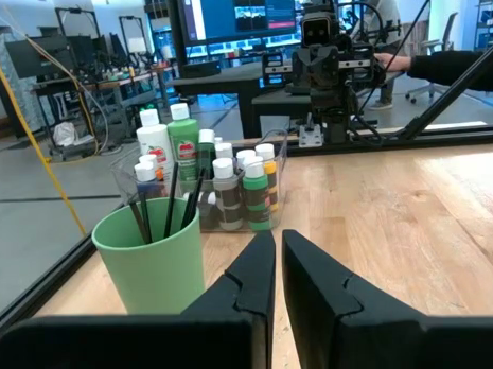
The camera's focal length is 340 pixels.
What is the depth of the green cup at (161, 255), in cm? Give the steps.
Real size ≈ 7.4 cm
Edges: (103, 260), (201, 253)
Size in pixels = √((201 - 103)² + (260 - 253)²) = 98 px
Depth = focal length · real size / size in pixels = 340 · 7.4 / 98 = 25.7 cm
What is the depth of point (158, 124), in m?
0.54
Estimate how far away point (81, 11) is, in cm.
463.3
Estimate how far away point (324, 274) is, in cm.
7.5
